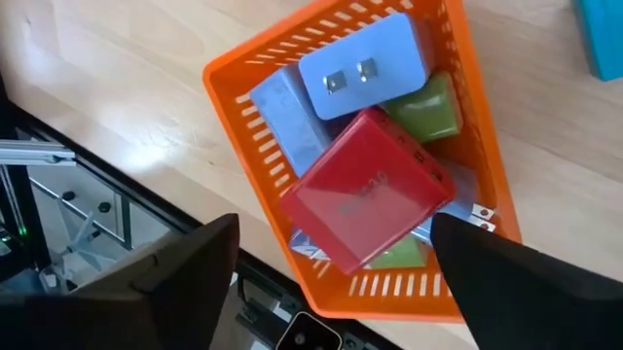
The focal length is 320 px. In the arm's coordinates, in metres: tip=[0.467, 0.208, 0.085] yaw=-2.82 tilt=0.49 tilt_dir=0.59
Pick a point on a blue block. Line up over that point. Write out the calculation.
Blue block: at (602, 56)
Spot straight below the gripper: (402, 139)
Offset right in the image ≈ 0.071 m
Offset up in the image ≈ 0.051 m
Image right, in the arm's axes = (cos(yaw), sin(yaw)) = (cos(-2.82), sin(-2.82)) = (-0.949, -0.316)
Image up, in the arm's axes = (-sin(yaw), cos(yaw)) = (0.316, -0.949)
Move = offset right * image right + offset up * image up = 0.071 * (-0.949, -0.316) + 0.051 * (0.316, -0.949) = (-0.051, -0.071) m
Goal = tip + move = (0.467, 0.208) + (-0.051, -0.071) = (0.416, 0.137) m
Length of the move = sqrt((-0.051)^2 + (-0.071)^2) = 0.087 m
Lined up already (within 0.02 m)? 0.087 >= 0.02, so no
